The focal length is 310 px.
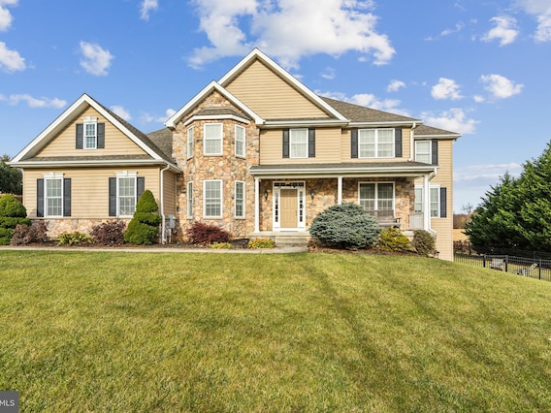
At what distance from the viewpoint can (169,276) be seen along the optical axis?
24.4 feet

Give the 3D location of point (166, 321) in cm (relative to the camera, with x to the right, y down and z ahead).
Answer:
(-182, 191, 511)

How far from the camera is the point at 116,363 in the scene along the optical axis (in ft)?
12.7

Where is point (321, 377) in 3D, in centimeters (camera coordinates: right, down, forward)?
(56, 210, 386)

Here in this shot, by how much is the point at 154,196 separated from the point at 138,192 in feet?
3.09

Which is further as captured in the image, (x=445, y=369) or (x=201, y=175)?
(x=201, y=175)

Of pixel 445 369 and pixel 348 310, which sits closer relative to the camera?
pixel 445 369

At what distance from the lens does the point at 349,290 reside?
23.4 feet

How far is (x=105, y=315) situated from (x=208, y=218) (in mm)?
9713

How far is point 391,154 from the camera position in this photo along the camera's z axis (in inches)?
647

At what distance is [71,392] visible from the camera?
3326mm

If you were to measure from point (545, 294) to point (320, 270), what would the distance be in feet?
18.3

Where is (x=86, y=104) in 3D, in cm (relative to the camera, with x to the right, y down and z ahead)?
(-927, -503, 1491)

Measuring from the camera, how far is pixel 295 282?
747 centimetres

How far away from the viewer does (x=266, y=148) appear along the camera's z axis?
16290 millimetres

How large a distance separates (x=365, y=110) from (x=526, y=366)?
15325 mm

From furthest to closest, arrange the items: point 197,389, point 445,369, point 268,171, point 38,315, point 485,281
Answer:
1. point 268,171
2. point 485,281
3. point 38,315
4. point 445,369
5. point 197,389

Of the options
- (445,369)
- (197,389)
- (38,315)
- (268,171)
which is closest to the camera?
(197,389)

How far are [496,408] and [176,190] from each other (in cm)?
1507

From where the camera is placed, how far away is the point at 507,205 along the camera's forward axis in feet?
74.0

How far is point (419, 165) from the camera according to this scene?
14.9 meters

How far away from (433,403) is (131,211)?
14.4 meters

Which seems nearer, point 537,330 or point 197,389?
point 197,389
